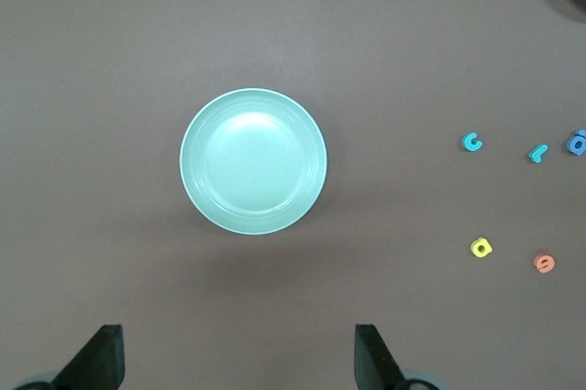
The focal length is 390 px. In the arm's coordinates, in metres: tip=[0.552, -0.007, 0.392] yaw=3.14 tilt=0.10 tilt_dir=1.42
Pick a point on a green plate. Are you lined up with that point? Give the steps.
Green plate: pixel (253, 152)
Spot straight below the gripper: (261, 177)
Gap right in the picture ≈ -0.010 m
Gap up in the picture ≈ 0.035 m
Picture right, in the arm's axes = (cos(yaw), sin(yaw)) = (cos(3.14), sin(3.14)) = (-1.000, 0.002)
Picture up, in the arm's axes = (-sin(yaw), cos(yaw)) = (-0.002, -1.000)
Move = gap right × picture right + gap up × picture up = -0.010 × (-1.000, 0.002) + 0.035 × (-0.002, -1.000) = (0.010, -0.035) m
Goal = tip + move = (0.552, -0.007) + (0.010, -0.035) = (0.562, -0.042) m
Distance to move = √(0.010² + (-0.035)²) = 0.036 m
Lined up (within 0.02 m)? 0.036 ≥ 0.02, so no
